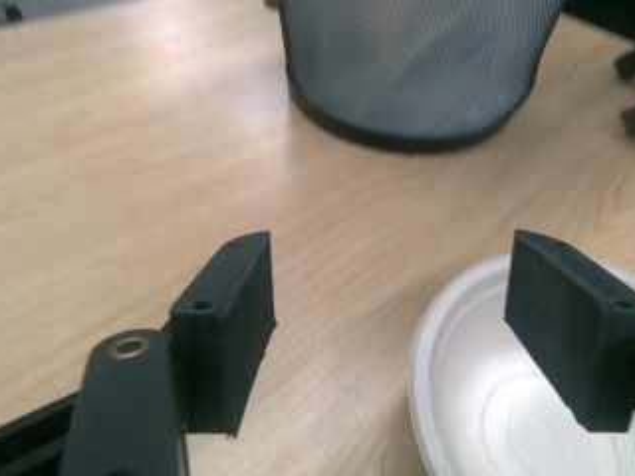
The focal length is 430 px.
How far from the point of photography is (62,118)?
31.3 cm

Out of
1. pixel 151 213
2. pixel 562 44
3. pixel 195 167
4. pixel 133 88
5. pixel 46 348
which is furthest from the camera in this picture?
pixel 562 44

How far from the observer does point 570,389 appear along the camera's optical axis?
7.7 cm

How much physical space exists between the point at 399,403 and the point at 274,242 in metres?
0.109

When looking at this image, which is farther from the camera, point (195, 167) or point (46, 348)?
point (195, 167)

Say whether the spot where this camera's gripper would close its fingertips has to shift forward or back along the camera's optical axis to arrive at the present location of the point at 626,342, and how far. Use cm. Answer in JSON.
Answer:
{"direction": "back", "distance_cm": 4.5}

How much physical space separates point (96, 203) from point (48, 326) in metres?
0.081

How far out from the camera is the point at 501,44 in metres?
0.248

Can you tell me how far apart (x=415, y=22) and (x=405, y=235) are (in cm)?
12.0

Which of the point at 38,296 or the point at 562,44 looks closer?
the point at 38,296

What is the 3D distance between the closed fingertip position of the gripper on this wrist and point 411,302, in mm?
116

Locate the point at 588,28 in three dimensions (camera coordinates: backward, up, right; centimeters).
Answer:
(-45.8, 23.4, 30.3)

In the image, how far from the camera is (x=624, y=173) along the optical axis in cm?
29.5

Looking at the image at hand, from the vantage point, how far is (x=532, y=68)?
0.923ft

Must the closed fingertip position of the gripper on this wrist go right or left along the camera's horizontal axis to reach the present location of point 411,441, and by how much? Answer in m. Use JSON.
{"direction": "right", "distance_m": 0.022}

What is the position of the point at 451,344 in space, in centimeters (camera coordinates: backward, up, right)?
(-17.1, -4.3, 5.4)

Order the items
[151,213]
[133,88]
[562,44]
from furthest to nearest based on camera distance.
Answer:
[562,44]
[133,88]
[151,213]

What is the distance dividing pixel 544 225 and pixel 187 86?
282 mm

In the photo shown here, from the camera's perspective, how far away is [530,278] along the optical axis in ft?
0.301

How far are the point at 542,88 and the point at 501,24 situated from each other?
161 millimetres

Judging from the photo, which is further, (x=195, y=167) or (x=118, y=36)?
(x=118, y=36)

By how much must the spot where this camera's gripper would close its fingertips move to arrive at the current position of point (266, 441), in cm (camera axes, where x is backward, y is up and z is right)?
(-6.4, -7.5, -3.8)

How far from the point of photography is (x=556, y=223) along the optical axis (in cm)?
26.1

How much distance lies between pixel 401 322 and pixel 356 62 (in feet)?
0.535

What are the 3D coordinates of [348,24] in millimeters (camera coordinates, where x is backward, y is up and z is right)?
(-255, 127, 19)

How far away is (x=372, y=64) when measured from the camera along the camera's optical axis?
264 millimetres

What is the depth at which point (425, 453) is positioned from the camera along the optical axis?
0.433 feet
